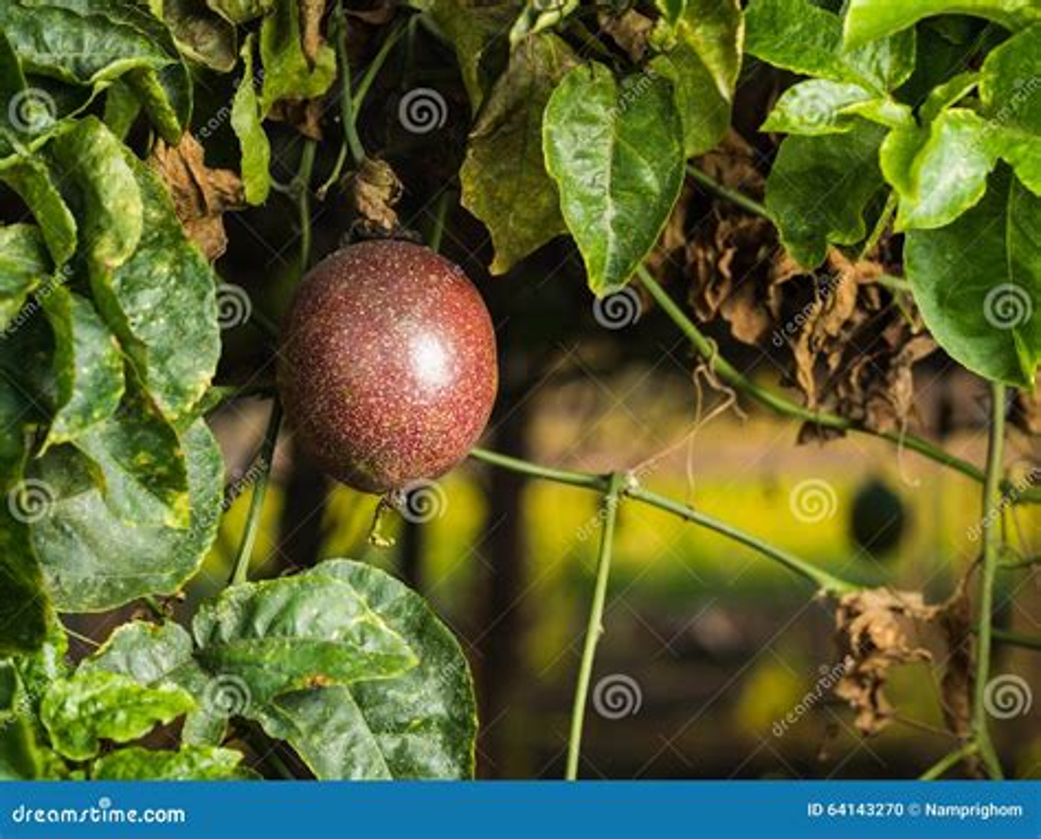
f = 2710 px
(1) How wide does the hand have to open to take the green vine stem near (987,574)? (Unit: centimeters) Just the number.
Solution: 0.4
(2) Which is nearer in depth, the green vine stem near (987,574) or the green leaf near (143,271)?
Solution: green leaf
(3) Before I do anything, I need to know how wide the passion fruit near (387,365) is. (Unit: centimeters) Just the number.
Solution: 5.1
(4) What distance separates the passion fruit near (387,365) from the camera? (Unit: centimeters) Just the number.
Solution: 63.1
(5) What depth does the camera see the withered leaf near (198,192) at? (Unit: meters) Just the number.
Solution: 0.653
